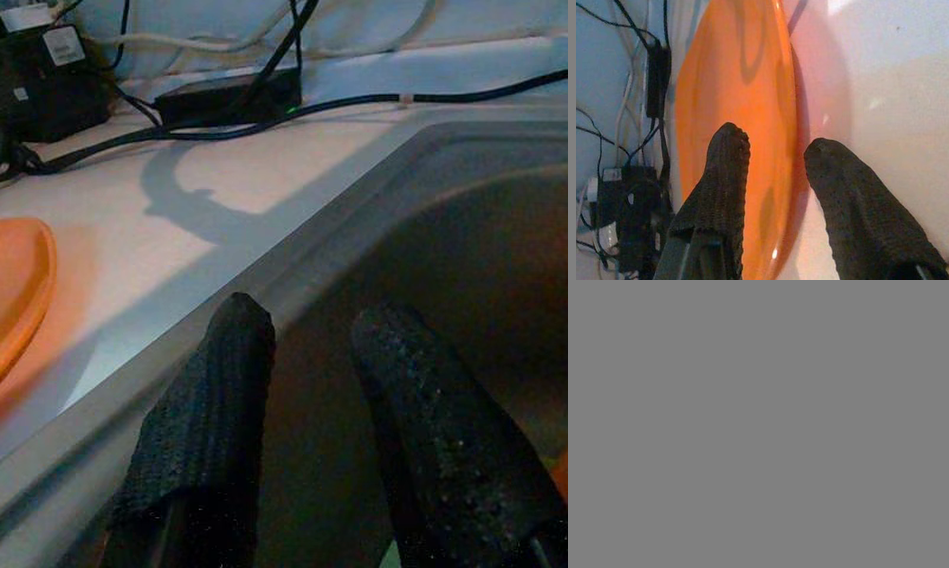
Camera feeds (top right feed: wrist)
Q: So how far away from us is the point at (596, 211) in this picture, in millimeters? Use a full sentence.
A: Relative to the camera, the point at (596, 211) sits at a depth of 520 millimeters.
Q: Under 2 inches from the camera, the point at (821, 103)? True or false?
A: false
